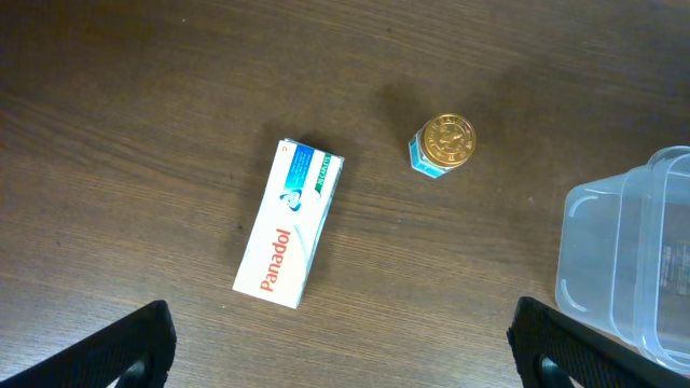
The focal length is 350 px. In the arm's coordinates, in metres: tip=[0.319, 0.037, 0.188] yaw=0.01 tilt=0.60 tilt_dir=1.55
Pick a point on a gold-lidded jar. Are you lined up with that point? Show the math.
Gold-lidded jar: at (444, 141)
Going straight down, the gripper lands at: (338, 269)
Error right in the picture ≈ 0.076 m
Error up in the picture ≈ 0.095 m
Picture right, in the arm's axes = (cos(yaw), sin(yaw)) = (cos(0.01), sin(0.01)) = (1.000, 0.010)
Picture up, in the arm's axes = (-sin(yaw), cos(yaw)) = (-0.010, 1.000)
Move = error right × picture right + error up × picture up = 0.076 × (1.000, 0.010) + 0.095 × (-0.010, 1.000) = (0.075, 0.096) m
New position = tip + move = (0.319, 0.037) + (0.075, 0.096) = (0.394, 0.133) m
Length of the move = √(0.075² + 0.096²) = 0.122 m
Lined up (within 0.02 m)? 0.122 ≥ 0.02, so no
